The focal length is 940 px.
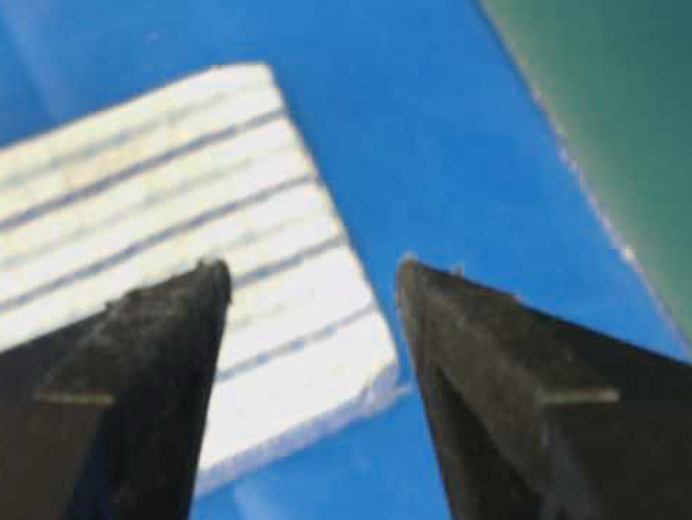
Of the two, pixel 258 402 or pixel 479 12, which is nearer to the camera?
pixel 258 402

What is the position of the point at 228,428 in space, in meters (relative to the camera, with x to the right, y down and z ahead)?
(-0.039, 0.055, 0.306)

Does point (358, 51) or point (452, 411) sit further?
point (358, 51)

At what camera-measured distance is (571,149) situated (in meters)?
0.361

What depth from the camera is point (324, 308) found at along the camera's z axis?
32.4 cm

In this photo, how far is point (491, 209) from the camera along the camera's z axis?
13.72 inches

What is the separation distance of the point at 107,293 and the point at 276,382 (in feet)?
0.214

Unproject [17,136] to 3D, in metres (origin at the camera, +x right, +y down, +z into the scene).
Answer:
(-0.119, -0.045, 0.332)

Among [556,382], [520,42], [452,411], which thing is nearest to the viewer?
[556,382]

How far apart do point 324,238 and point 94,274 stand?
0.081m

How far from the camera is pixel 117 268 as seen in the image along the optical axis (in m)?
0.318

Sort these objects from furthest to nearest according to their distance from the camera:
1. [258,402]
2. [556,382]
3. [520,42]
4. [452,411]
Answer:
1. [520,42]
2. [258,402]
3. [452,411]
4. [556,382]

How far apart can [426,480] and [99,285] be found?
5.02 inches

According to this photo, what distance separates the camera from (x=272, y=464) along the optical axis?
1.012ft

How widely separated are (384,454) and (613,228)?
122 millimetres

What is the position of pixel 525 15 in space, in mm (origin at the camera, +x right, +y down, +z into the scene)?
(72, -98, 377)

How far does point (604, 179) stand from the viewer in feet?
1.177

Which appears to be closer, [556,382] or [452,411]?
[556,382]

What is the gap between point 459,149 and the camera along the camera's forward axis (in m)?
0.355

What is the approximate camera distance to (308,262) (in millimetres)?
329

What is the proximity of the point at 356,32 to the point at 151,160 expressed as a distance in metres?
0.097

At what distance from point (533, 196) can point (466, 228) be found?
0.029 meters

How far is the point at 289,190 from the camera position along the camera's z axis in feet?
1.105
